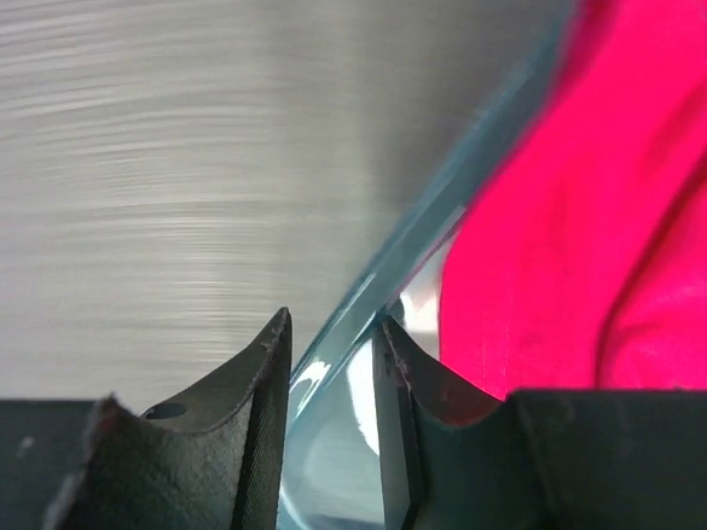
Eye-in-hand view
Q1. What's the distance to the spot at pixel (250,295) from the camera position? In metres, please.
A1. 0.231 m

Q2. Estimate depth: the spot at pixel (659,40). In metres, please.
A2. 0.145 m

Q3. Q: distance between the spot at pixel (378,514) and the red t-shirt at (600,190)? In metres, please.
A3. 0.246 m

